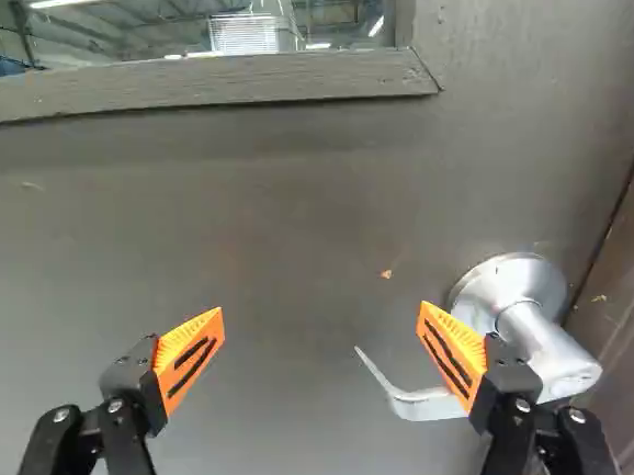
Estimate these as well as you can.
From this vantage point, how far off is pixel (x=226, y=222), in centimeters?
26.3 centimeters
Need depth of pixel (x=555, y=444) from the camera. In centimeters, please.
9.5 centimeters
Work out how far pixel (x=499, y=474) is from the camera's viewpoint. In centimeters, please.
7.7 centimeters
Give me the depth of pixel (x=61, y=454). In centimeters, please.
8.2 centimeters
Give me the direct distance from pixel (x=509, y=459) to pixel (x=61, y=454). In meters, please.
0.153 meters
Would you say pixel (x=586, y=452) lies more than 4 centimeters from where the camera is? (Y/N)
Y
